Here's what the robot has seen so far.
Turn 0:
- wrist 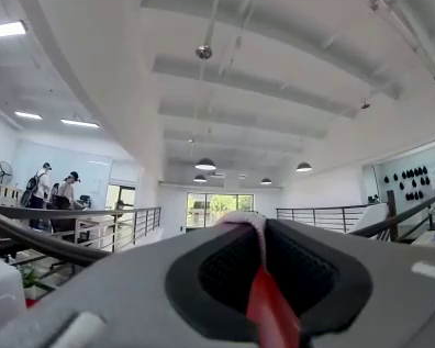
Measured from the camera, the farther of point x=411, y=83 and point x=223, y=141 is point x=223, y=141.
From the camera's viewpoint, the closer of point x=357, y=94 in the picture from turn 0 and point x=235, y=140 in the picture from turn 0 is point x=357, y=94 in the picture from turn 0.
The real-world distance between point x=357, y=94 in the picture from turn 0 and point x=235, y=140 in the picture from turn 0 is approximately 4.40 m.
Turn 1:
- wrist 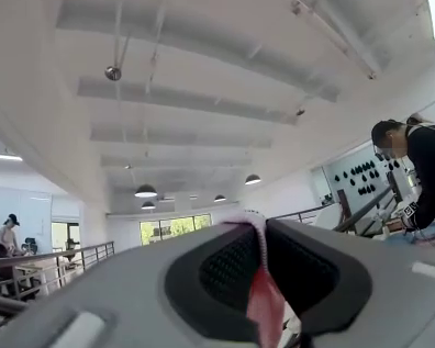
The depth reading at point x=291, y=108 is 4.07 m.
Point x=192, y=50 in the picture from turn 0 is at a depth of 2.65 m.
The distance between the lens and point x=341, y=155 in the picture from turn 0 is 4.57 m.
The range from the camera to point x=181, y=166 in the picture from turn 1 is 6.15 m.
